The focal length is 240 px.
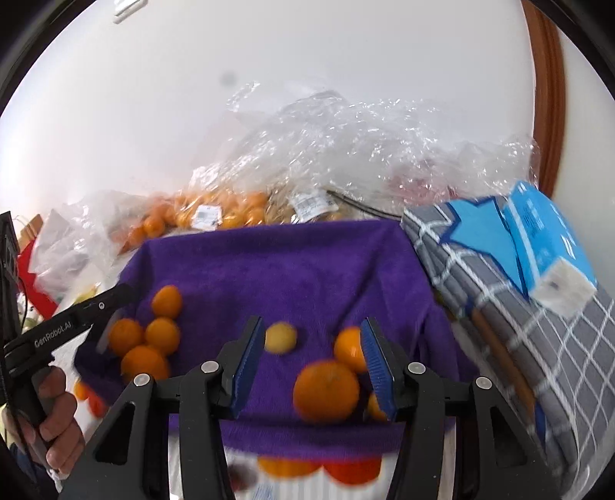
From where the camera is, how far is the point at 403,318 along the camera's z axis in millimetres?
168

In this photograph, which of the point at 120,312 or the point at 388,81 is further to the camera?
the point at 388,81

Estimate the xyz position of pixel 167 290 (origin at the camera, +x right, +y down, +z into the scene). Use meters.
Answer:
(-0.144, 0.029, 0.202)

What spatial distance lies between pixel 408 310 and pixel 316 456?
0.403 feet

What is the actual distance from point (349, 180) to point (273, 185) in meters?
0.109

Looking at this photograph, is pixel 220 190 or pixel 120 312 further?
pixel 220 190

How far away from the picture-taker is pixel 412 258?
19.7 centimetres

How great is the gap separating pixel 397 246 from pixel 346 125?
21.2 cm

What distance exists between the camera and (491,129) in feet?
0.963

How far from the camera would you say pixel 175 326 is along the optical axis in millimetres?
181

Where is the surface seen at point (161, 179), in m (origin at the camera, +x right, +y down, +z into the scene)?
(-0.302, -0.167, 0.384)

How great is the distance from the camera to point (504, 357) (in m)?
0.119

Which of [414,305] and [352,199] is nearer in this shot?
[414,305]

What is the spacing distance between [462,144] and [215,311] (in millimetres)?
456

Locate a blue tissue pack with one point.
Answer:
[545,249]

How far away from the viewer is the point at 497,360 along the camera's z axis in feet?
0.418

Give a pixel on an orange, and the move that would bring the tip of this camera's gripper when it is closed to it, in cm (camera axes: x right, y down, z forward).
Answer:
[326, 390], offset (0.7, 3.8, -0.6)

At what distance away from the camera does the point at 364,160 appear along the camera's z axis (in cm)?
31.9

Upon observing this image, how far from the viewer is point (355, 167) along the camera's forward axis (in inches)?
12.34
